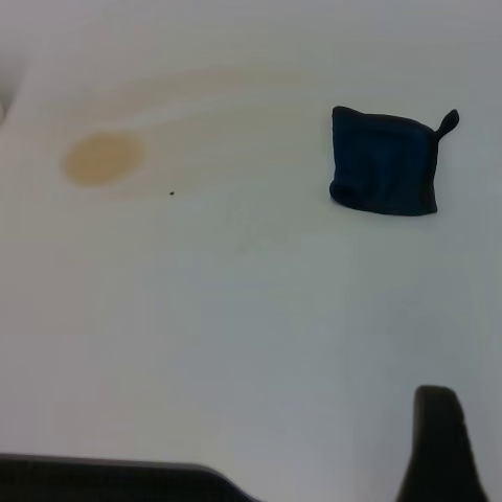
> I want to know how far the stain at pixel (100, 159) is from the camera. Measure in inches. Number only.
24.2
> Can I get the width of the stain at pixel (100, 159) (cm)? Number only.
7.6
